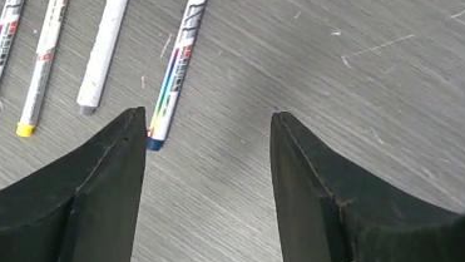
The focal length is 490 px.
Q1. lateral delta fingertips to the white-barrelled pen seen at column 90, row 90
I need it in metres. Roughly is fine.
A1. left 0.07 metres

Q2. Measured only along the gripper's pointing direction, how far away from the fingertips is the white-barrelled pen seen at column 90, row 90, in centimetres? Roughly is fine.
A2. 10 centimetres

